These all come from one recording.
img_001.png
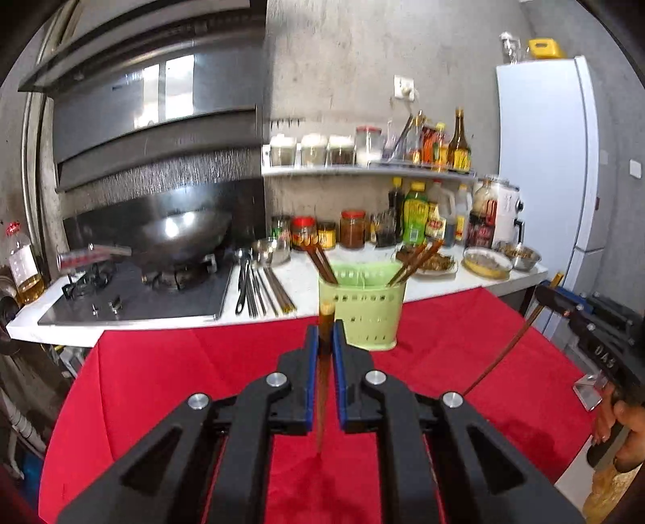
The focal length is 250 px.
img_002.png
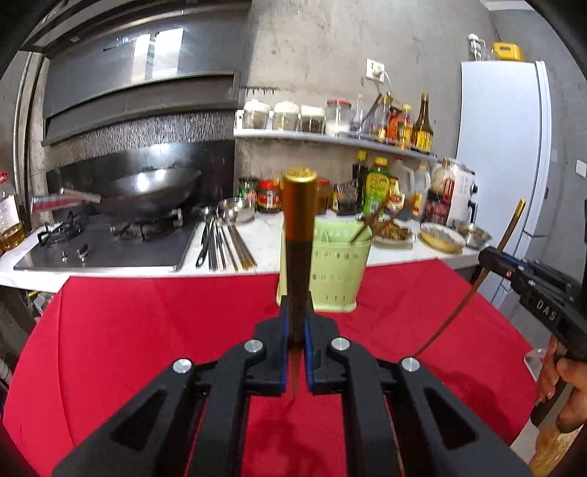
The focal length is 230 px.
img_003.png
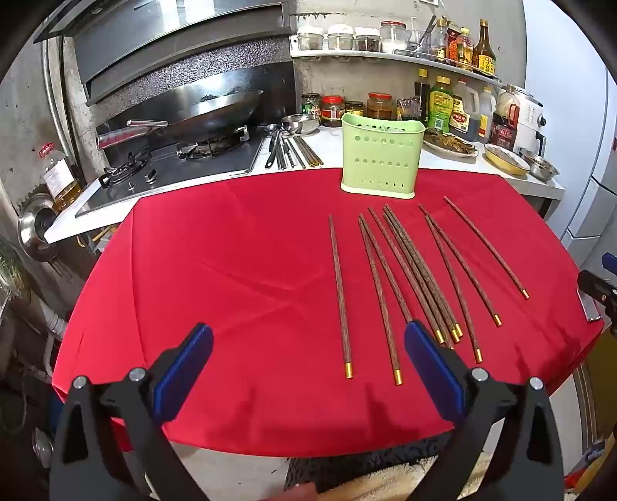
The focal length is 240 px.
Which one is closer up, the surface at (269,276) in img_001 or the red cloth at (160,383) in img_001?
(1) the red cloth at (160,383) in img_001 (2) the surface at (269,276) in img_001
1
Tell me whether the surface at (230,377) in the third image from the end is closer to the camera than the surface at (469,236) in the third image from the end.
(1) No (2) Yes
2
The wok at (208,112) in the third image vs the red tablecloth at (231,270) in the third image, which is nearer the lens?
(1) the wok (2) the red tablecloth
2
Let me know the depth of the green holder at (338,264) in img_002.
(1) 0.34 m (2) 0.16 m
1
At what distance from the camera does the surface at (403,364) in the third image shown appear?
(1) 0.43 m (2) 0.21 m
2
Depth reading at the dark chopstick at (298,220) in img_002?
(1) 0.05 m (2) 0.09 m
1
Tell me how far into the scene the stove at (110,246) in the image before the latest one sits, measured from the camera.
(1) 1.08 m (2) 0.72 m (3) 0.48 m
3
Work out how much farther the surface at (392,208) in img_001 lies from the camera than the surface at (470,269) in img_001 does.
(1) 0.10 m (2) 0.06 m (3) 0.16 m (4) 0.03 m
3
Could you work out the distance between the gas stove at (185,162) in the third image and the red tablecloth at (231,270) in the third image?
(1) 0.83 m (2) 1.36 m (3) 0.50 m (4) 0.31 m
3
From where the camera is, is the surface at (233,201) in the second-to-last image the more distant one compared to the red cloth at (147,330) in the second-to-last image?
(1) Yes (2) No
1
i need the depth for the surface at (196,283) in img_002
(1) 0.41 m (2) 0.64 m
1
